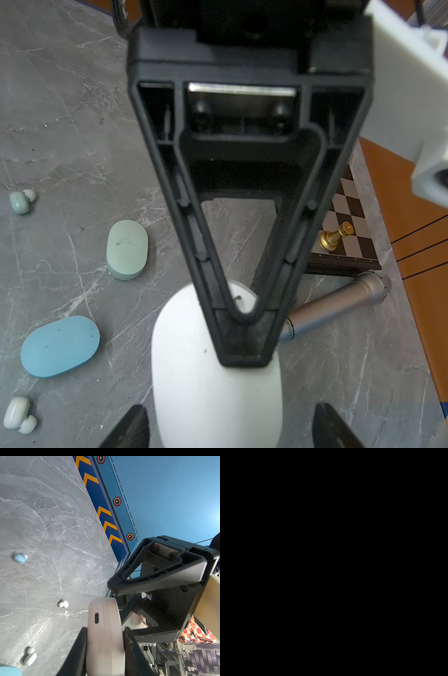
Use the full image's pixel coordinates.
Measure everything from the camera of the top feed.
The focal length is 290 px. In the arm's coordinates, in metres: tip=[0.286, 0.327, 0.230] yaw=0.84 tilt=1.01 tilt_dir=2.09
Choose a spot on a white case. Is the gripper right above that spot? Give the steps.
White case: pixel (215, 405)
Where the gripper would land: (227, 417)
Error right in the picture ≈ -0.008 m
Error up in the picture ≈ 0.004 m
Picture right, in the arm's axes = (cos(yaw), sin(yaw)) = (cos(0.84), sin(0.84)) = (0.667, 0.745)
Picture up, in the arm's axes = (-sin(yaw), cos(yaw)) = (-0.745, 0.667)
Move = error right × picture right + error up × picture up = -0.008 × (0.667, 0.745) + 0.004 × (-0.745, 0.667) = (-0.008, -0.003) m
Goal = tip + move = (0.286, 0.327) + (-0.008, -0.003) = (0.278, 0.324) m
Distance to move = √((-0.008)² + (-0.003)²) = 0.009 m
Lined up (within 0.02 m)? 0.009 < 0.02, so yes
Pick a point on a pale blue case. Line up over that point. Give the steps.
Pale blue case: pixel (59, 345)
Where the gripper would land: (227, 417)
Error right in the picture ≈ -0.060 m
Error up in the picture ≈ 0.047 m
Picture right, in the arm's axes = (cos(yaw), sin(yaw)) = (cos(0.84), sin(0.84)) = (0.667, 0.745)
Picture up, in the arm's axes = (-sin(yaw), cos(yaw)) = (-0.745, 0.667)
Move = error right × picture right + error up × picture up = -0.060 × (0.667, 0.745) + 0.047 × (-0.745, 0.667) = (-0.075, -0.013) m
Goal = tip + move = (0.286, 0.327) + (-0.075, -0.013) = (0.211, 0.314) m
Distance to move = √((-0.075)² + (-0.013)²) = 0.076 m
Lined up before moving (within 0.02 m)? 0.076 ≥ 0.02, so no
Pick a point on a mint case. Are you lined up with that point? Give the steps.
Mint case: pixel (127, 249)
Where the gripper would land: (227, 417)
Error right in the picture ≈ -0.019 m
Error up in the picture ≈ 0.140 m
Picture right, in the arm's axes = (cos(yaw), sin(yaw)) = (cos(0.84), sin(0.84)) = (0.667, 0.745)
Picture up, in the arm's axes = (-sin(yaw), cos(yaw)) = (-0.745, 0.667)
Move = error right × picture right + error up × picture up = -0.019 × (0.667, 0.745) + 0.140 × (-0.745, 0.667) = (-0.117, 0.079) m
Goal = tip + move = (0.286, 0.327) + (-0.117, 0.079) = (0.169, 0.406) m
Distance to move = √((-0.117)² + 0.079²) = 0.141 m
Lined up (within 0.02 m)? 0.141 ≥ 0.02, so no
